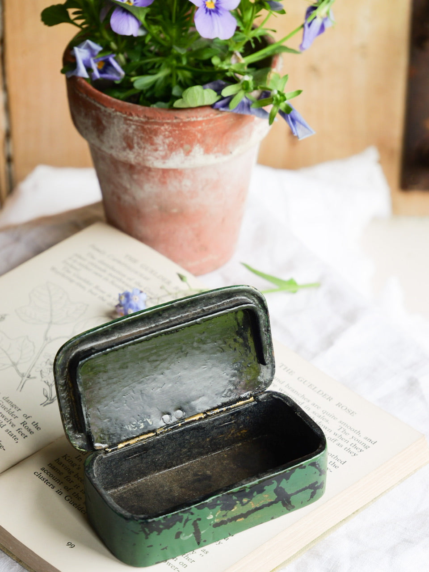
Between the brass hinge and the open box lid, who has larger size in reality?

the open box lid

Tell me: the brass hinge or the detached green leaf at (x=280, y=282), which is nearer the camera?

the brass hinge

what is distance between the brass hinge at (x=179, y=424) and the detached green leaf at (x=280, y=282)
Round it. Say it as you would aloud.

thirteen centimetres

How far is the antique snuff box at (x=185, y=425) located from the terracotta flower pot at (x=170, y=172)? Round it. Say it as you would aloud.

twelve centimetres

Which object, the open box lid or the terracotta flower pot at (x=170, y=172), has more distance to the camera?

the terracotta flower pot

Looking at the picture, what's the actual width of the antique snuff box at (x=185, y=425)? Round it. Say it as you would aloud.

eight centimetres

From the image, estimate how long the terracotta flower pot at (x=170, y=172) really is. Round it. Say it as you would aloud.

ten centimetres

